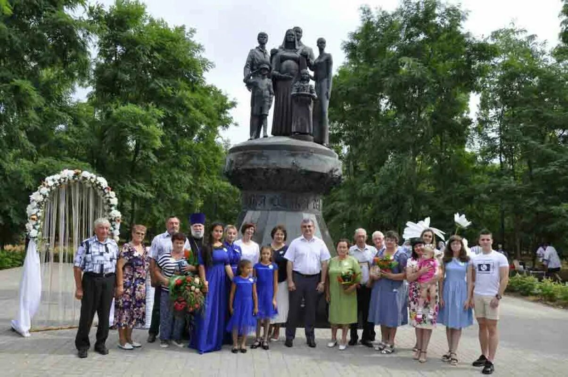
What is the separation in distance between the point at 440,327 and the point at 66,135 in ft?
51.4

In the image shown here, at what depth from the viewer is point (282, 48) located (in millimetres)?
10531

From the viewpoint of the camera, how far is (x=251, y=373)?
19.1 ft

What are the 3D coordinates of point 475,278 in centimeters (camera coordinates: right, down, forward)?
(227, 106, 649)

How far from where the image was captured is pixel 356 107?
28.2 meters

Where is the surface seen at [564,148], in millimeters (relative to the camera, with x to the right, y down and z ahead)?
(10852, -1539, 21141)

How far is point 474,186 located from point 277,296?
18768 mm

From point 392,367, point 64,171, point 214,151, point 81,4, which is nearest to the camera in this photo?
point 392,367

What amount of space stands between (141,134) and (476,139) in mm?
16228

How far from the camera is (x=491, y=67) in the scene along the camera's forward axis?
85.9ft

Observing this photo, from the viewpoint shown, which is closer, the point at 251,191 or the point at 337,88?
the point at 251,191

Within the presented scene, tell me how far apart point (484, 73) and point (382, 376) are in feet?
75.1

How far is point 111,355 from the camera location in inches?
259

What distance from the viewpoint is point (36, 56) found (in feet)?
59.8

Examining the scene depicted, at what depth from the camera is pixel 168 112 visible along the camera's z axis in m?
23.6

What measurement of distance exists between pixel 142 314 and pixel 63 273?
5.95m

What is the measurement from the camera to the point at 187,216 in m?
30.7

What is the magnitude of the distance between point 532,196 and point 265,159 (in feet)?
51.3

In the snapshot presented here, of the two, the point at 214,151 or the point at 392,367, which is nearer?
the point at 392,367

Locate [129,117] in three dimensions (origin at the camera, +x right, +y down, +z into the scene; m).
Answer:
(-5.87, -2.72, 20.84)

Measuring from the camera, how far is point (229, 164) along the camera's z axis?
9.94 m

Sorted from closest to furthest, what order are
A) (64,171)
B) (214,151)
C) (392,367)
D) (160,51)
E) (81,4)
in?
(392,367) → (64,171) → (81,4) → (160,51) → (214,151)

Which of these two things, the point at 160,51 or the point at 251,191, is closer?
the point at 251,191
